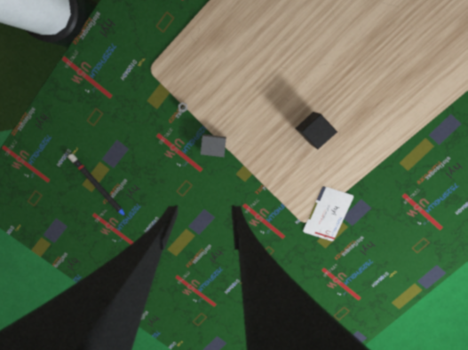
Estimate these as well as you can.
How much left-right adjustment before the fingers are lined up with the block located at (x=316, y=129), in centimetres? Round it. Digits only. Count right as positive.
14
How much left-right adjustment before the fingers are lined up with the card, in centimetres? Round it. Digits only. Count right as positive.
18
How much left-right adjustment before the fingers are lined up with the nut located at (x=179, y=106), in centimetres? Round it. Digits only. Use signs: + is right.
-5
